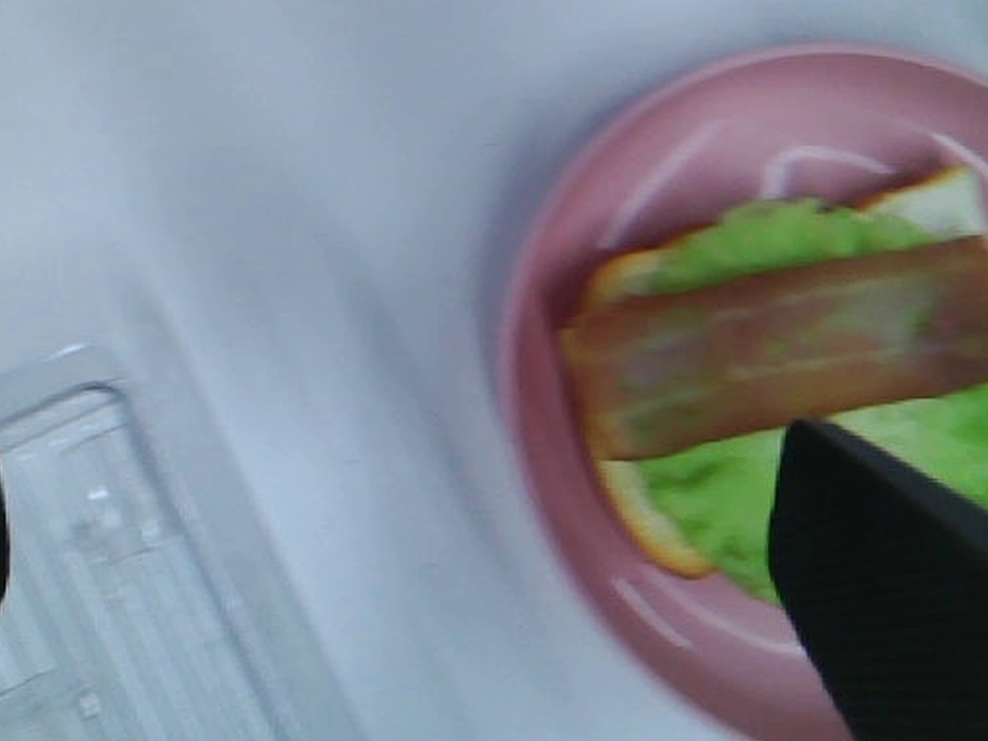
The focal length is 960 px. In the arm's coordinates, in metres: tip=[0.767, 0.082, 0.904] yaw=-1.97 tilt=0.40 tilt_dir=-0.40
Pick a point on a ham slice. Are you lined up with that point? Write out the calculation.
Ham slice: pixel (673, 372)
Spot straight below the gripper: (372, 364)
Gap right in the picture ≈ 0.085 m
Gap up in the picture ≈ 0.002 m
Picture right, in the arm's axes = (cos(yaw), sin(yaw)) = (cos(-1.97), sin(-1.97)) = (-0.389, -0.921)
Picture up, in the arm's axes = (-sin(yaw), cos(yaw)) = (0.921, -0.389)
Move = gap right × picture right + gap up × picture up = 0.085 × (-0.389, -0.921) + 0.002 × (0.921, -0.389) = (-0.031, -0.079) m
New position = tip + move = (0.767, 0.082) + (-0.031, -0.079) = (0.736, 0.003) m
Distance to move = √((-0.031)² + (-0.079)²) = 0.085 m
Lined up (within 0.02 m)? 0.085 ≥ 0.02, so no
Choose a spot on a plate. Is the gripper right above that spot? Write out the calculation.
Plate: pixel (839, 121)
Spot straight below the gripper: (372, 364)
Gap right in the picture ≈ 0.143 m
Gap up in the picture ≈ 0.079 m
Picture right, in the arm's axes = (cos(yaw), sin(yaw)) = (cos(-1.97), sin(-1.97)) = (-0.389, -0.921)
Picture up, in the arm's axes = (-sin(yaw), cos(yaw)) = (0.921, -0.389)
Move = gap right × picture right + gap up × picture up = 0.143 × (-0.389, -0.921) + 0.079 × (0.921, -0.389) = (0.017, -0.162) m
New position = tip + move = (0.767, 0.082) + (0.017, -0.162) = (0.784, -0.080) m
Distance to move = √(0.017² + (-0.162)²) = 0.163 m
Lined up (within 0.02 m)? 0.163 ≥ 0.02, so no
